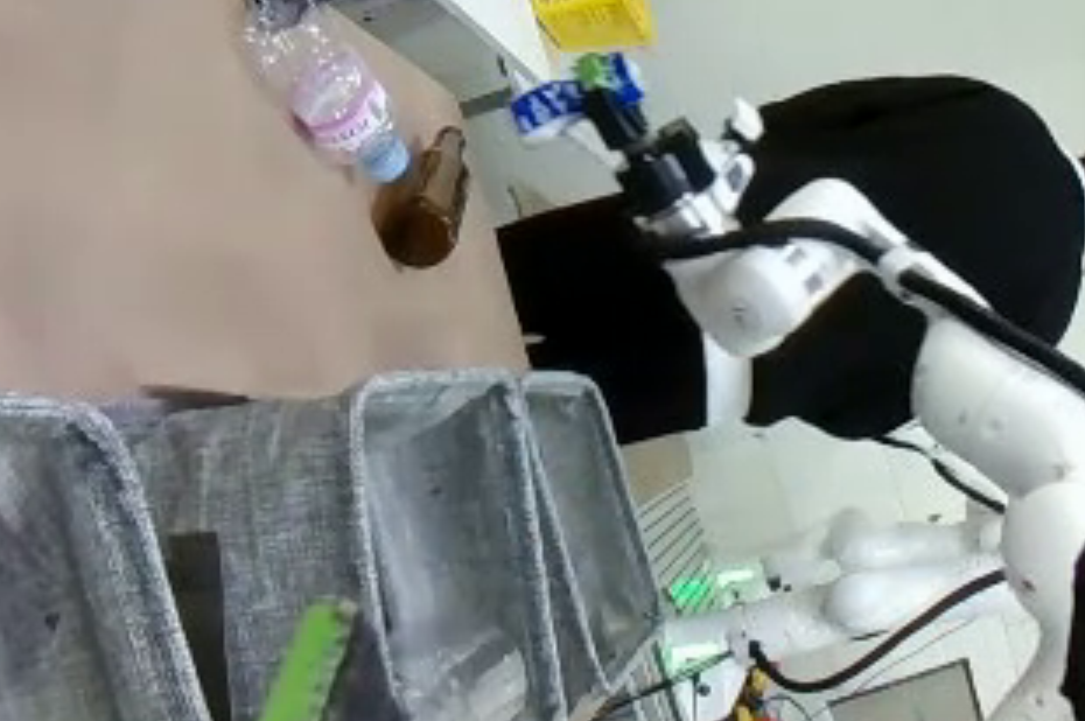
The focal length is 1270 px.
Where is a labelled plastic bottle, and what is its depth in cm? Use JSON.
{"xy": [316, 75], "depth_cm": 76.6}
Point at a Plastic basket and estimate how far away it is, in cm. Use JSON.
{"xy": [589, 5], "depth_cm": 226.4}
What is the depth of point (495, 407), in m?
0.704
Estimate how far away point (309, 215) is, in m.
0.774
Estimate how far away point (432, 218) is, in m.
0.918
